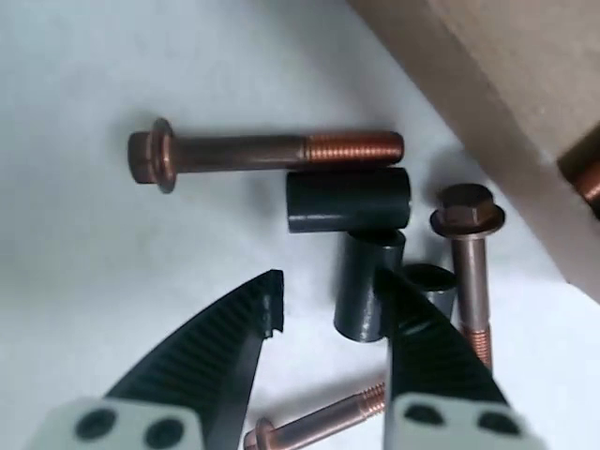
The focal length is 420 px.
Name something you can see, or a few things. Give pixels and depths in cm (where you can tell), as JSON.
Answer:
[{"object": "long copper bolt", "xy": [262, 155], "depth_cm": 11.0}, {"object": "cardboard box", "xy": [487, 84]}]

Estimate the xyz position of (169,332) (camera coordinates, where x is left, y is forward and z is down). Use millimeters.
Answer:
(47, 143, 36)

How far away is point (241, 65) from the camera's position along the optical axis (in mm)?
109

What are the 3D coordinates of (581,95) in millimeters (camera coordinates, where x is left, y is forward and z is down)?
(-71, 110, -34)

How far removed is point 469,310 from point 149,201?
0.330ft

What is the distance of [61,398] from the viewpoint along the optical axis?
156 mm

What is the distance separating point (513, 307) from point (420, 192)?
52mm

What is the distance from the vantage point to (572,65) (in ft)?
0.353

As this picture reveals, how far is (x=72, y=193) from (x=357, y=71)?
88 mm

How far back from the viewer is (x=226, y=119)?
0.115m

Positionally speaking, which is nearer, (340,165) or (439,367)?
(439,367)

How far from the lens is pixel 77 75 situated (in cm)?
11.1

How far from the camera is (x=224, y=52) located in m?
0.108

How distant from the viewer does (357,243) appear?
4.64 inches

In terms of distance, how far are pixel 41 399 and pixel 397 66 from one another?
16.8 cm

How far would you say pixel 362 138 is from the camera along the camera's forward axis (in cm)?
11.1

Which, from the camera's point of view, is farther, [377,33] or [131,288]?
[131,288]
